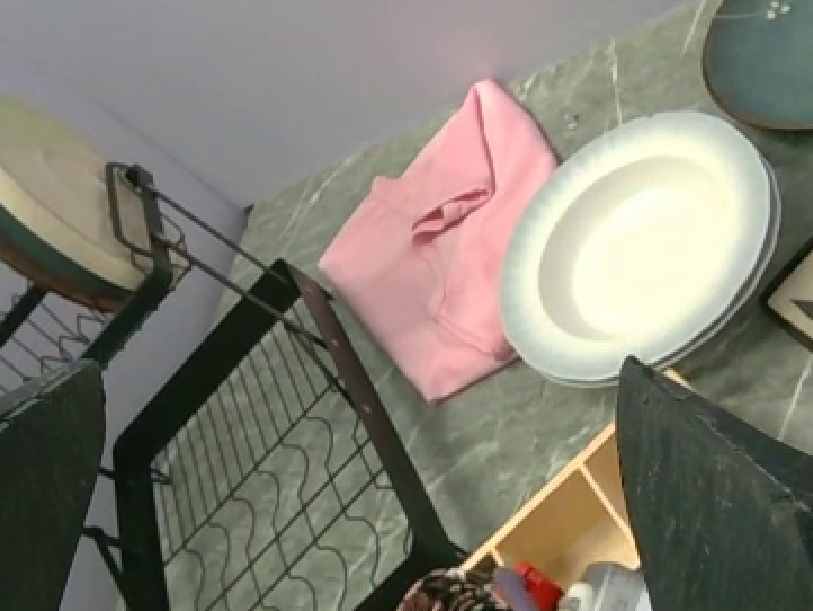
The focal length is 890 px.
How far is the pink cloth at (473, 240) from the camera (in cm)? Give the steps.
Physical span ≈ 22.5 cm
Edges: (374, 336), (555, 163)
Span in the image = √((555 - 374)² + (336 - 163)²) = 250 px
Distance = focal length × physical span / span in the image = 890 × 22.5 / 250 = 80.1 cm
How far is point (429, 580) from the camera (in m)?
0.537
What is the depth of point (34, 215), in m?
0.584
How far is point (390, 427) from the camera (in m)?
0.688
